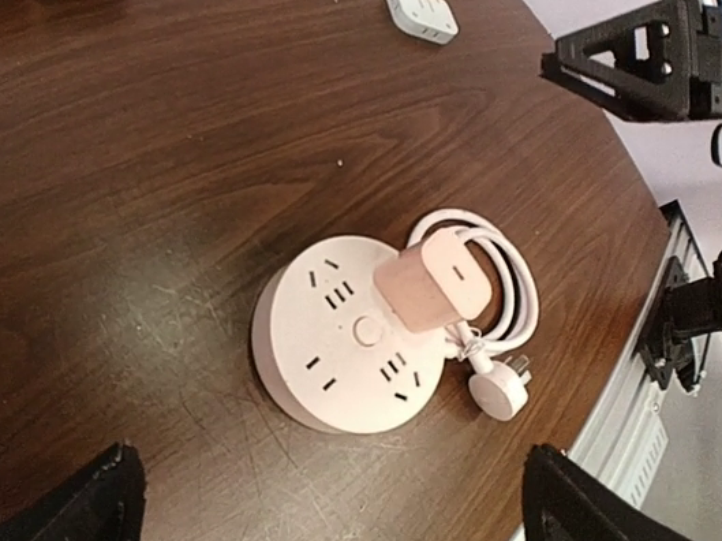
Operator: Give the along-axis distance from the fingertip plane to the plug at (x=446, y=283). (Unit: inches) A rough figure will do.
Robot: 4 in.
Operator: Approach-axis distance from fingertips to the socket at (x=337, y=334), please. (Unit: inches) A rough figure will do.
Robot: 4 in.
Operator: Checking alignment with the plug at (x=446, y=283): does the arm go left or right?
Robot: Right.
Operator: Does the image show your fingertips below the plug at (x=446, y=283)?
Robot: Yes.
